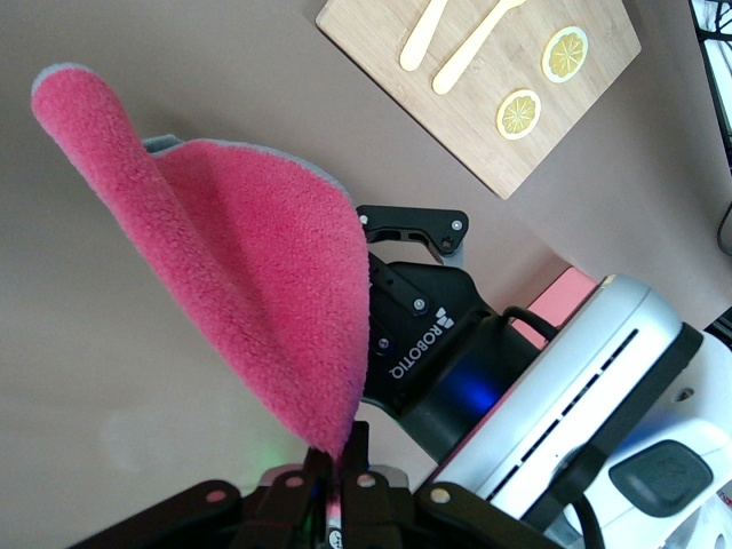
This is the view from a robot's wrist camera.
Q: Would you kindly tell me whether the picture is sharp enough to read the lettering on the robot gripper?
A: Yes, the picture is sharp enough for the white lettering to be read.
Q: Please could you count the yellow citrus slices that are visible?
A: There are two yellow citrus slices.
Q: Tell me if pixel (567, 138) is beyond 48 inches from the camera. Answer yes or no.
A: no
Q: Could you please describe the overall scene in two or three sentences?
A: A fluffy pink cloth with a light blue-grey edge is at the tip of the black gripper at the bottom of the view, above a plain greyish surface. Another robot arm, with a black Robotiq gripper and a white and grey body, reaches in from the lower right. A light wooden board with some items on it lies near the top.
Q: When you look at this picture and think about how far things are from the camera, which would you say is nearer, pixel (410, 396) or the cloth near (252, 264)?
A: the cloth near (252, 264)
